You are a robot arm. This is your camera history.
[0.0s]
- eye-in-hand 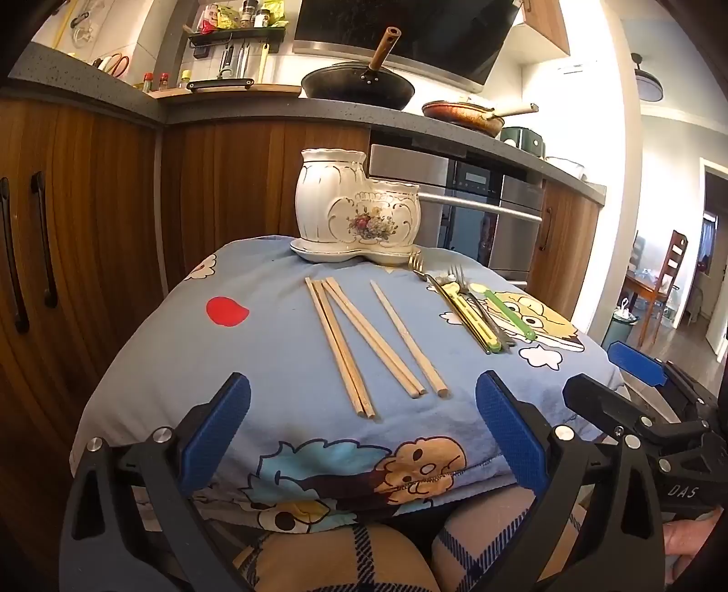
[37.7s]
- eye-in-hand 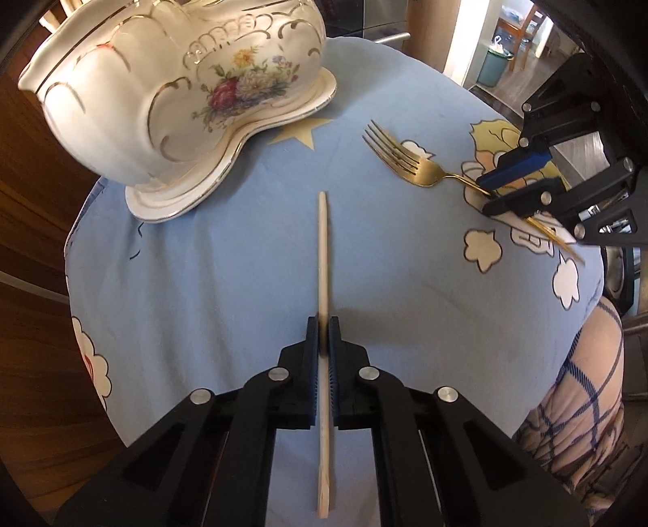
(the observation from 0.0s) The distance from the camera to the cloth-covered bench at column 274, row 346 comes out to 18.5 centimeters.
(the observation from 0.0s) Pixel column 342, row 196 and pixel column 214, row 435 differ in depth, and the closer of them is pixel column 214, row 435.
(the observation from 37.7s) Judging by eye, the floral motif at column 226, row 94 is 10.3 centimeters from the camera.
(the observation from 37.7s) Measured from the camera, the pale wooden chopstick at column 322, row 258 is 13.6 centimeters away.
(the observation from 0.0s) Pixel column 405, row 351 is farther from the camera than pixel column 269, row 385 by 4.2 centimeters.
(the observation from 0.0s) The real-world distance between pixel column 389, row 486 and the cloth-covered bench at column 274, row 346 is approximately 11.8 centimeters.
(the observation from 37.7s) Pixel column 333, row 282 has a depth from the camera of 13.3 centimeters.
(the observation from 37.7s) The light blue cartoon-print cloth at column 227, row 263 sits 13.9 centimeters from the camera.
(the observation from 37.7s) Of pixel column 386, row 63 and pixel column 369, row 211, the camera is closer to pixel column 369, row 211.
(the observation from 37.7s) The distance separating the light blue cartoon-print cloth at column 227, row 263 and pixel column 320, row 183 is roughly 7.5 centimeters.
